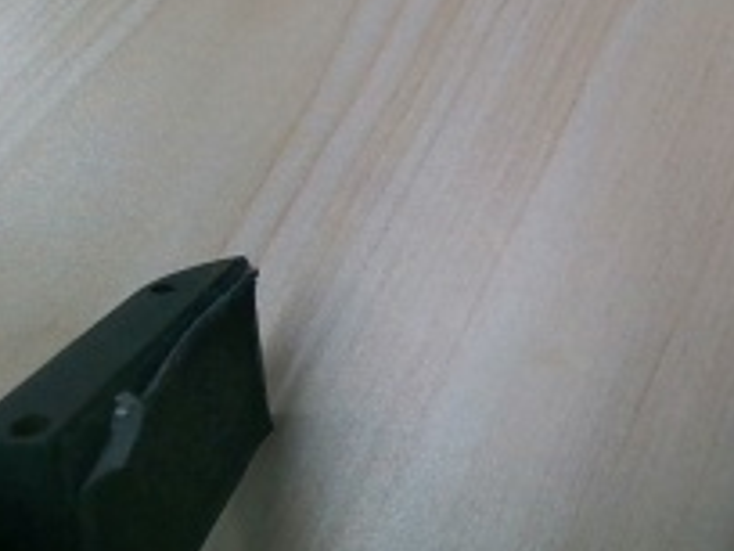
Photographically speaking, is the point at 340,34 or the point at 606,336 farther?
the point at 340,34

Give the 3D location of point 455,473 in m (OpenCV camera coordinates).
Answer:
(0.011, 0.025, 0.098)

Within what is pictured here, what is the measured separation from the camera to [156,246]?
121mm

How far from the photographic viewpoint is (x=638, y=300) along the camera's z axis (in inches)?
4.07

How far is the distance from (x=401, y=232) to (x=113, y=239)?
0.138 ft

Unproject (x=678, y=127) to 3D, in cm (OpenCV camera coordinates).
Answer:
(4.8, -2.3, 11.4)

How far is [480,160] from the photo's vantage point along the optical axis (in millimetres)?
118

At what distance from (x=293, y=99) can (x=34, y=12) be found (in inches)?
2.01

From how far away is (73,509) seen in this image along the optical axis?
6.1 cm

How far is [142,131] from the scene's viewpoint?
13.1 centimetres

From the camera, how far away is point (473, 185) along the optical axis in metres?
0.116

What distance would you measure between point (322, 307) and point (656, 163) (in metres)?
0.054

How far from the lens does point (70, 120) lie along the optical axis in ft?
0.440

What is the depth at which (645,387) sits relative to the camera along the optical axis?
0.098 meters

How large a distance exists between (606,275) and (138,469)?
2.60 inches

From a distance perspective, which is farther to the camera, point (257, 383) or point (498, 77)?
point (498, 77)

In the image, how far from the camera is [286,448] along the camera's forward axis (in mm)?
104

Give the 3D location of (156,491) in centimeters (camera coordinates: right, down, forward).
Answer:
(-1.7, 1.8, 7.0)

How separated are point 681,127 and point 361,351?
5.9cm

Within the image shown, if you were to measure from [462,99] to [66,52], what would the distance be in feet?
0.221

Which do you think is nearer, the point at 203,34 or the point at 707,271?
the point at 707,271
